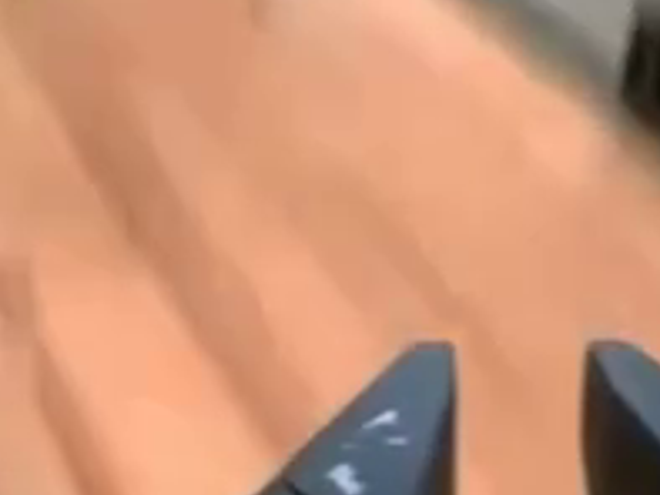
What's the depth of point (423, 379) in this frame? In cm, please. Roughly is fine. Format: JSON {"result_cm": 10}
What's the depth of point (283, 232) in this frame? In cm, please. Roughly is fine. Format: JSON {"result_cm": 36}
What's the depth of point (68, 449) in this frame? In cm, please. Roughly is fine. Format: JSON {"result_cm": 30}
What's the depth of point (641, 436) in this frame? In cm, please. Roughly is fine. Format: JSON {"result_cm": 8}
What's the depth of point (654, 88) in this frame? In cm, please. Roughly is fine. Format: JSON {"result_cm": 38}
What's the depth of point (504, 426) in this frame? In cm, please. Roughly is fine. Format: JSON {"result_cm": 30}
